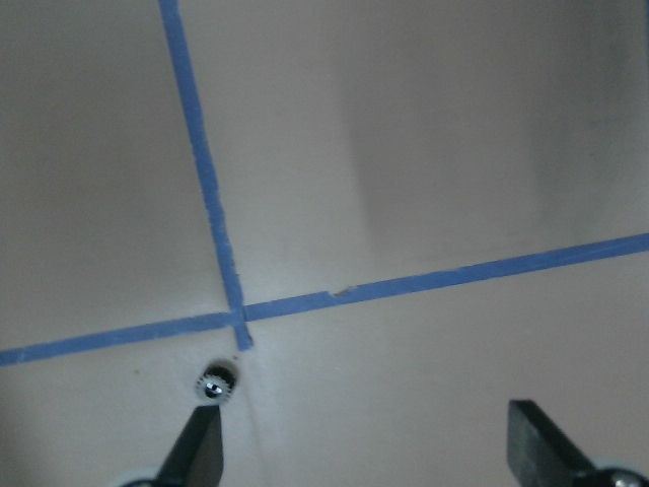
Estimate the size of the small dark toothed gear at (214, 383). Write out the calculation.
True size ≈ 2.2 cm
Endpoints: (204, 373), (229, 398)
Size in pixels = √((229 − 204)² + (398 − 373)²) = 35 px
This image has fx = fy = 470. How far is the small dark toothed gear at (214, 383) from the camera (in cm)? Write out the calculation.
Distance from the camera = focal length × true size / size in pixels = 470 × 2.2 / 35 = 29.5 cm
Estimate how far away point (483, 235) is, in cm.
26.4
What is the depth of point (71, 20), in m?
0.251
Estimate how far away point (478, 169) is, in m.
0.257
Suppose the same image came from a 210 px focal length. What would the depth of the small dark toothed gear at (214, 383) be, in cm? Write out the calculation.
Distance from the camera = focal length × true size / size in pixels = 210 × 2.2 / 35 = 13.2 cm
